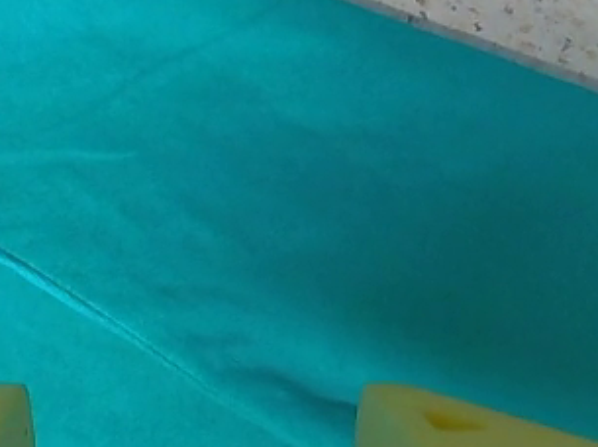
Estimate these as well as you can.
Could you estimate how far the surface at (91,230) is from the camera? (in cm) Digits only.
17.6
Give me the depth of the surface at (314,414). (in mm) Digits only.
176
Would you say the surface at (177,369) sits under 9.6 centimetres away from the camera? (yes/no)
no
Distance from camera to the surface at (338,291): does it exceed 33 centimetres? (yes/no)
no
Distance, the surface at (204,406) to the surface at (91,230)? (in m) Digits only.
0.048
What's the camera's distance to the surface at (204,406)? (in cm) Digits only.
17.7
